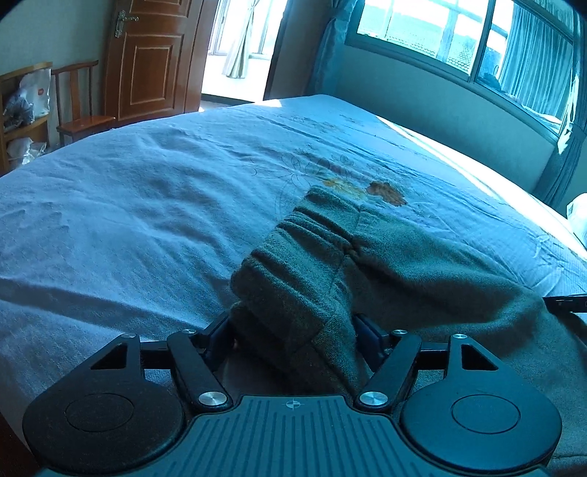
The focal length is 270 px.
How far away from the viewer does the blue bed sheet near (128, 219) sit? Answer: 183 millimeters.
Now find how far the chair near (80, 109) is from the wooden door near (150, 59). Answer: 587 millimeters.
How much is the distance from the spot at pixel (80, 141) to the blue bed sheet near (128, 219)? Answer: 201 millimeters.
